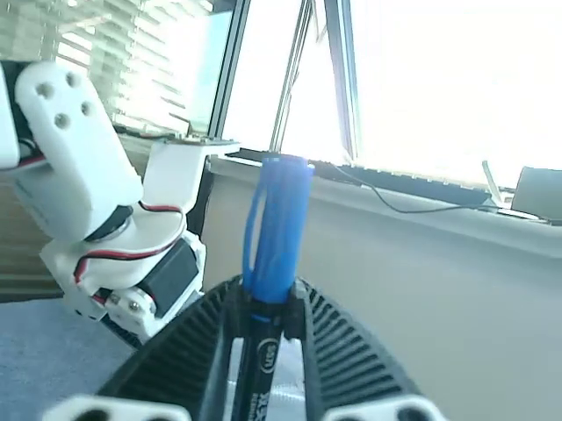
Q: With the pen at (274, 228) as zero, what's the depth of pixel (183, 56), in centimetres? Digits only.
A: 65.3
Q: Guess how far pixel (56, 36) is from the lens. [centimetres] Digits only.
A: 64.2
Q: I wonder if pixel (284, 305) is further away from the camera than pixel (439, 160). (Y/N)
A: N
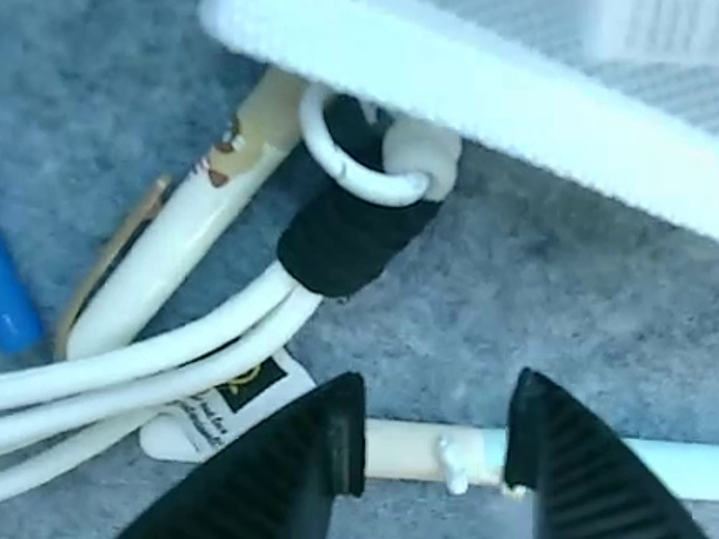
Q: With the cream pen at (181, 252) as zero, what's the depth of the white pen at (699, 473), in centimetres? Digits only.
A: 2.4
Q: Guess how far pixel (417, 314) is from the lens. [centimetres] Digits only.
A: 15.1
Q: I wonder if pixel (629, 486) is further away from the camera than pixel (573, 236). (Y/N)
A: N
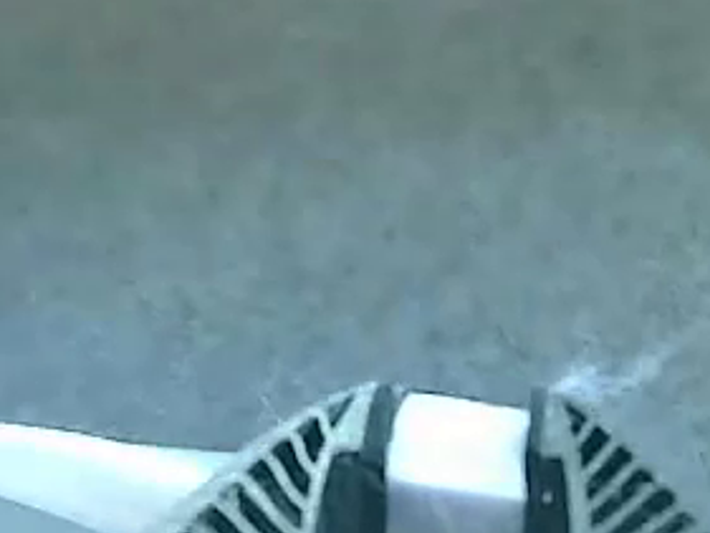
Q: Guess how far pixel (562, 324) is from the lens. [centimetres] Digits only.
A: 38.5
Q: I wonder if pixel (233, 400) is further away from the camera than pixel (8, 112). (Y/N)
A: N
